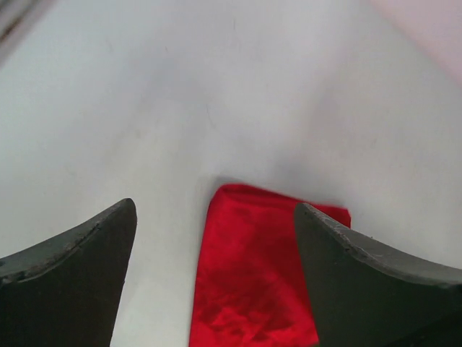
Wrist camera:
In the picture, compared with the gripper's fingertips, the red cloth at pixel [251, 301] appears lower.
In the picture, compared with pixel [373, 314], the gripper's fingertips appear higher.
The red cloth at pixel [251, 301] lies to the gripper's right.
